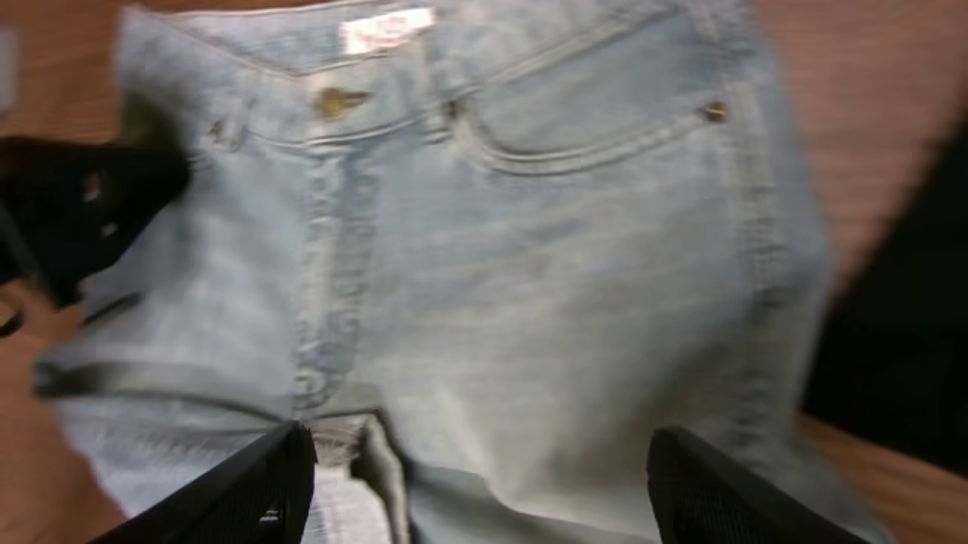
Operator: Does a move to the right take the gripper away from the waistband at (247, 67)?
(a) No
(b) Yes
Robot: (b)
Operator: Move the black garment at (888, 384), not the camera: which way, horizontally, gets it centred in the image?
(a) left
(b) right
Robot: (a)
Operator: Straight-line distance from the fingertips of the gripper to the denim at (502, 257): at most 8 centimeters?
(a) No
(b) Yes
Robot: (a)
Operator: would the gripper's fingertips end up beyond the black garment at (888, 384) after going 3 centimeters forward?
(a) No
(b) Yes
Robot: (a)
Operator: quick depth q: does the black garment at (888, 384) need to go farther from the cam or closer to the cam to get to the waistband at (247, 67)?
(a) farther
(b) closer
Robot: (a)
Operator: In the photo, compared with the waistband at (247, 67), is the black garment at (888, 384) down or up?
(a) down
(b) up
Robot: (a)
